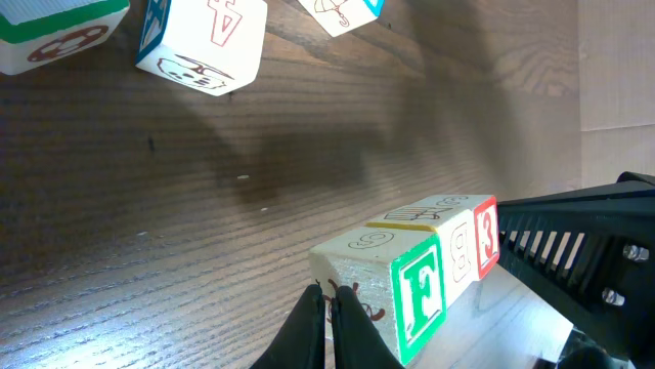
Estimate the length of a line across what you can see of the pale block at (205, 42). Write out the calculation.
Real span ≈ 3.8 cm
Edges: (143, 33), (261, 51)
Span in the image = √((261 - 143)² + (51 - 33)²) = 119 px
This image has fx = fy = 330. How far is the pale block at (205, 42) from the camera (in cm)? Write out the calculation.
Depth = focal length · real span / span in the image = 330 · 3.8 / 119 = 10.5 cm
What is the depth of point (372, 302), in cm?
8.9
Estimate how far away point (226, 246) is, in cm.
13.8
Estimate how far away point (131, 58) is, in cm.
11.2
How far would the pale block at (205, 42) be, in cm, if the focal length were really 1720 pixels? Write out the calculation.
Depth = focal length · real span / span in the image = 1720 · 3.8 / 119 = 54.9 cm
